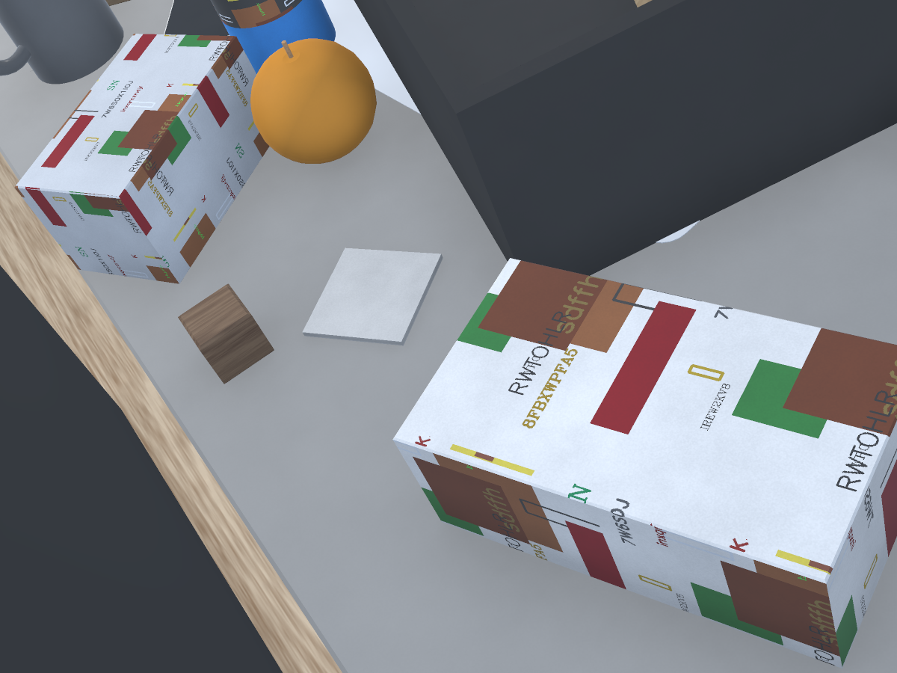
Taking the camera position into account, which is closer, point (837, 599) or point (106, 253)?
point (837, 599)

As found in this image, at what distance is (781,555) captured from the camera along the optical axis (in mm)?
416

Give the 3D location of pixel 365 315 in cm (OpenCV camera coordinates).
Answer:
(-4.0, -1.0, 63.1)

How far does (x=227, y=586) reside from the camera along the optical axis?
1.581 meters

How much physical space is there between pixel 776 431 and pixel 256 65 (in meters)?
0.453

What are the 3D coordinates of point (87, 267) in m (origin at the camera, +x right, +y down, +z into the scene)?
(-0.202, -0.039, 0.721)

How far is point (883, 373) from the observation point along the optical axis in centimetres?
44.8

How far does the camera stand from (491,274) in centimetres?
62.6

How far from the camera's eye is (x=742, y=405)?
45.7 centimetres

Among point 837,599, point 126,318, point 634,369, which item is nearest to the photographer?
point 837,599

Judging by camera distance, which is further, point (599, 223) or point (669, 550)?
point (599, 223)

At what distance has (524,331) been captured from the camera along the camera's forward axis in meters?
0.511

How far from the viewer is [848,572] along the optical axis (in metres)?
0.427

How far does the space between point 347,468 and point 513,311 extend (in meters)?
0.115

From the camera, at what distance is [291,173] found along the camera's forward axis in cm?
72.5

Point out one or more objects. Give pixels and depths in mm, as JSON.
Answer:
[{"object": "box", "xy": [149, 157], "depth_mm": 660}]

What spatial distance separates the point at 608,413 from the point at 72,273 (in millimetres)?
1773

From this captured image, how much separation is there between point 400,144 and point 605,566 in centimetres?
30.7
